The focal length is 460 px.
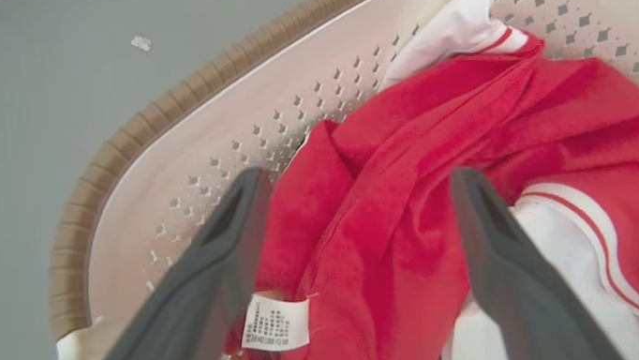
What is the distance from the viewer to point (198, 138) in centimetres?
19.5

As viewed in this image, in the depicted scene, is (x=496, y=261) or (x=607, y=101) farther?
(x=607, y=101)

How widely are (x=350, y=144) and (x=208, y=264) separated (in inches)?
6.45

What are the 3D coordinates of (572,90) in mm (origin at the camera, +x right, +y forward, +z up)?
(132, 224, 46)

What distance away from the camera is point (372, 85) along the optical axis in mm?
265

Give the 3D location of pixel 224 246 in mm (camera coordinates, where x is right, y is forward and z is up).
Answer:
(-16, 86, -11)

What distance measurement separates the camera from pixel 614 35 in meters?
0.214

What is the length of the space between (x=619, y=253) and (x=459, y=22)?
0.135 m

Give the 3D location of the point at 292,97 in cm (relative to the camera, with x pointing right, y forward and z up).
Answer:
(-1.3, 22.0, 3.9)

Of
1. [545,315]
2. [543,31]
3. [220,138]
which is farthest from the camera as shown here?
[543,31]

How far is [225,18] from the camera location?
0.368 metres

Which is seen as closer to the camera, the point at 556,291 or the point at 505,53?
the point at 556,291

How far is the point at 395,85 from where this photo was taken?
0.805 feet

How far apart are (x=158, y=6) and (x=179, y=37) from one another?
0.037 metres

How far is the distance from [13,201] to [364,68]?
0.864 feet

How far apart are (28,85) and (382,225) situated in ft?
0.994

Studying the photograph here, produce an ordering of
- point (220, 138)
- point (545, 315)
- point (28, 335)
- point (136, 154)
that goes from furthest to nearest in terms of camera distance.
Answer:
point (28, 335)
point (220, 138)
point (136, 154)
point (545, 315)

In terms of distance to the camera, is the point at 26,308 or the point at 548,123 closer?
the point at 548,123

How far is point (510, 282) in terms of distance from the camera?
71 millimetres

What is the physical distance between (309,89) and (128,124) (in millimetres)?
85

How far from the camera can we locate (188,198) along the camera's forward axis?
0.223 meters

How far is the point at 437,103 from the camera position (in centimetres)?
23.0

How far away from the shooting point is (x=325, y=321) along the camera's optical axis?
22.2 centimetres
